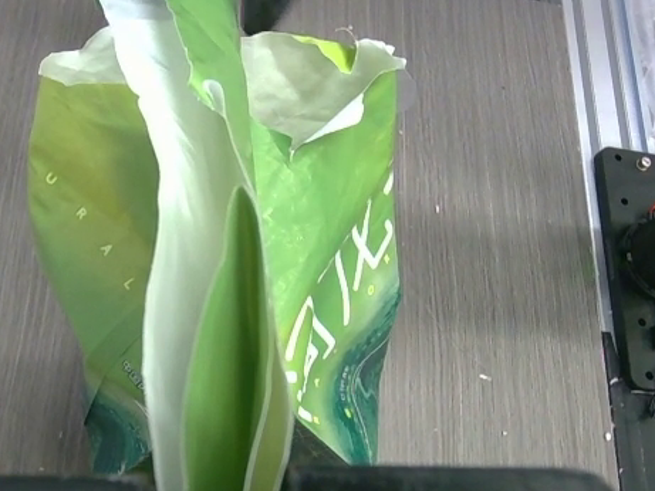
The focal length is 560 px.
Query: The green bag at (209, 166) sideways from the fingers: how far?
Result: 5 mm to the left
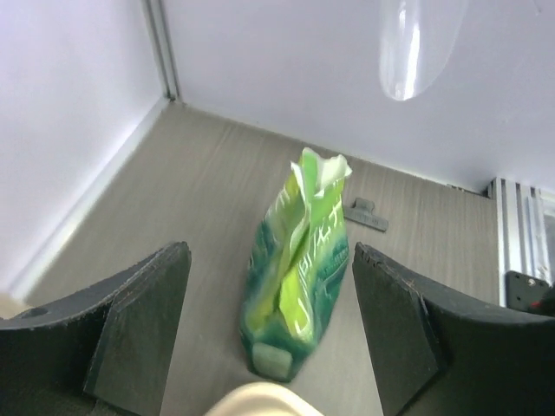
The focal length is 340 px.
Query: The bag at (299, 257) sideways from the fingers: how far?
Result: 25 mm to the right
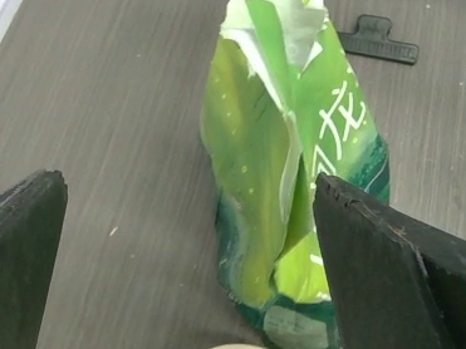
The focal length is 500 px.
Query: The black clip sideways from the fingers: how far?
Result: 193 mm to the right
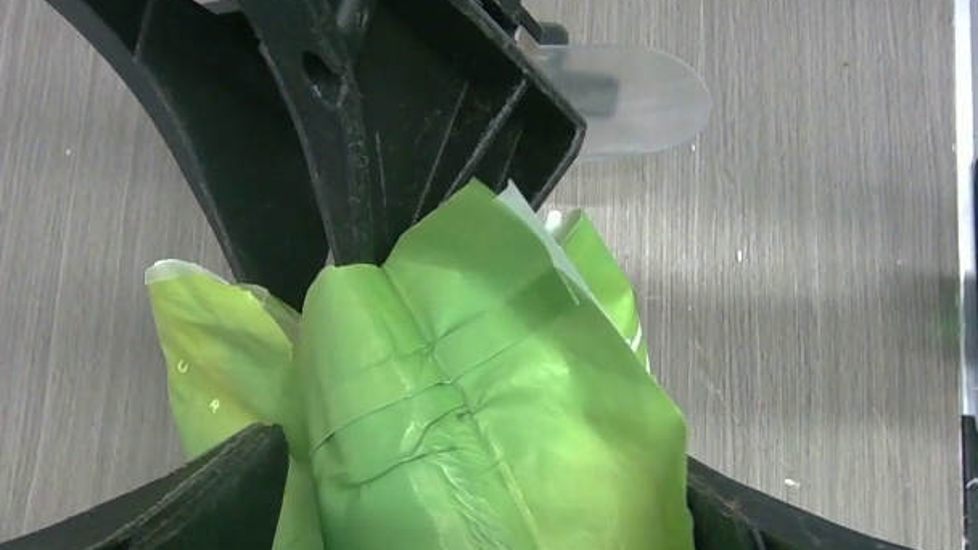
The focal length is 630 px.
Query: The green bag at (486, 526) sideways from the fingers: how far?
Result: 7 mm to the right
